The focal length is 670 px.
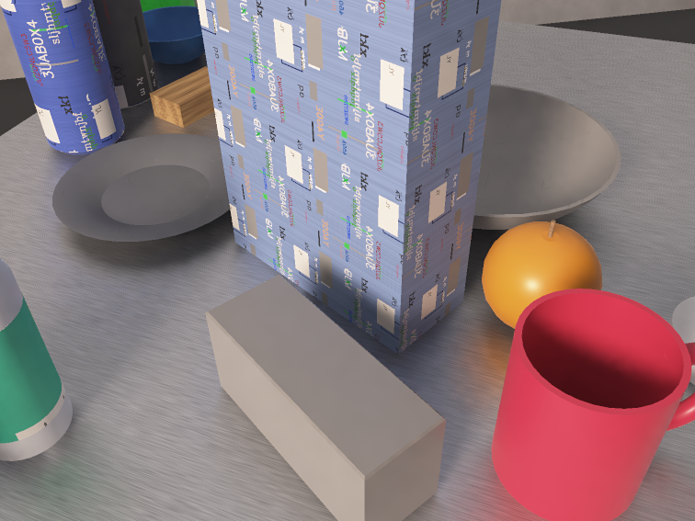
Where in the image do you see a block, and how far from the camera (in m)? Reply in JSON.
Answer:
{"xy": [184, 99], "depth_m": 0.585}

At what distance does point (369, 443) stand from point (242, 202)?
20.8cm

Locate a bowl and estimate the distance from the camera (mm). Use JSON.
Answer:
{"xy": [172, 29], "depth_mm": 730}

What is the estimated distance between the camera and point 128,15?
0.574 metres

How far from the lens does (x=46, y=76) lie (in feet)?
1.671

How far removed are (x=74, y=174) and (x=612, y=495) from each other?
1.397 ft

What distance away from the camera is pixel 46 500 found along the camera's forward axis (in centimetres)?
32.0

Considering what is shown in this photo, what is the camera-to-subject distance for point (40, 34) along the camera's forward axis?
488mm

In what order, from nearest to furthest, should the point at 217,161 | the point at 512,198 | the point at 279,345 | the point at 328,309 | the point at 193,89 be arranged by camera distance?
the point at 279,345 → the point at 328,309 → the point at 512,198 → the point at 217,161 → the point at 193,89

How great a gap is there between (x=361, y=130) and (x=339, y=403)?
4.92 inches

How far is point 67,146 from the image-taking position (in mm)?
549

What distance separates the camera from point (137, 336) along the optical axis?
0.400 metres

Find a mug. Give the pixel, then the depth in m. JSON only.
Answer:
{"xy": [599, 366], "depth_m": 0.327}

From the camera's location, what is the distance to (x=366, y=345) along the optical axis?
0.392 m

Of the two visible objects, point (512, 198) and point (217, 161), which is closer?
point (512, 198)

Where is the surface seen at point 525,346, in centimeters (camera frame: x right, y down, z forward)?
(8.2, 4.0, 31.2)

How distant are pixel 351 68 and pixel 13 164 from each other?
1.227 feet

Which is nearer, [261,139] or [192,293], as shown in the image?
[261,139]

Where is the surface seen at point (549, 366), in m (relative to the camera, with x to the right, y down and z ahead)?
(0.100, 0.053, 0.334)

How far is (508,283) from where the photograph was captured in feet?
1.195
